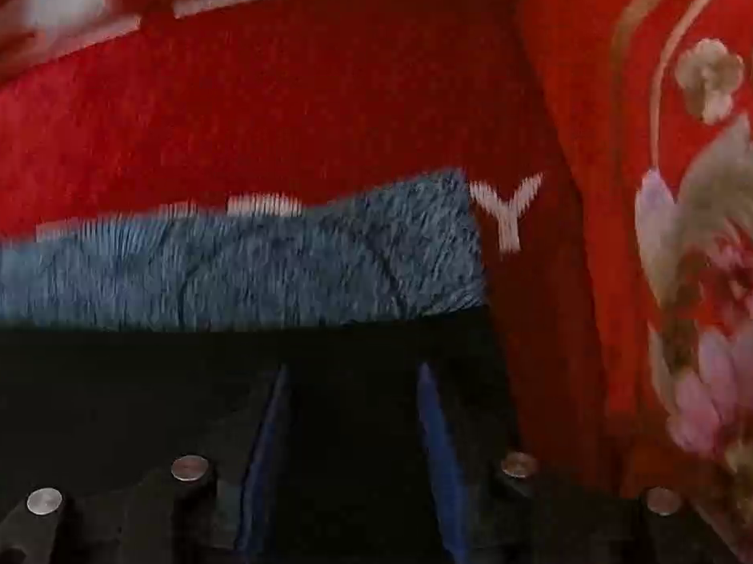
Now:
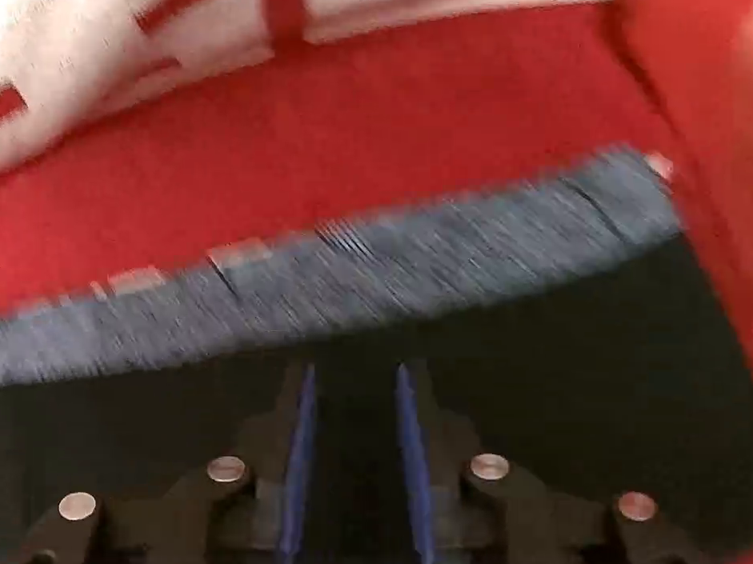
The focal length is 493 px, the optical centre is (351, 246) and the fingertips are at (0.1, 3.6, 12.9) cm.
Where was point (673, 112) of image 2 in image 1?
[555, 120]
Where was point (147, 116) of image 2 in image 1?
[20, 85]
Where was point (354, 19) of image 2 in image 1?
out of view
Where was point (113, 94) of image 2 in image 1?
out of view
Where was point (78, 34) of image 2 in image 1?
out of view
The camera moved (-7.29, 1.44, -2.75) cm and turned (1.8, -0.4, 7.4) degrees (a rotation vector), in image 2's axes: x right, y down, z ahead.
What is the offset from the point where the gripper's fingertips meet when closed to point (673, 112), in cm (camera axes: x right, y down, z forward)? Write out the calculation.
In image 1: (555, 120)
Lens distortion: too large to triangulate
Estimated depth ≈ 16.8 cm
Right of the camera ≈ 13.4 cm
Down from the camera ≈ -5.6 cm
From the fingertips = (right, down, depth) − fingertips = (13.4, -5.6, 16.8) − (0.1, 3.6, 12.9) = (13.3, -9.2, 3.9) cm
Between the fingers? no
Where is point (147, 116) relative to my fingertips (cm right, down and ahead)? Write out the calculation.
In image 1: (20, 85)
Lens distortion: too large to triangulate
Estimated depth ≈ 21.0 cm
Right of the camera ≈ -9.5 cm
Down from the camera ≈ -6.1 cm
From the fingertips = (right, down, depth) − fingertips = (-9.5, -6.1, 21.0) − (0.1, 3.6, 12.9) = (-9.6, -9.7, 8.1) cm
Between the fingers? no
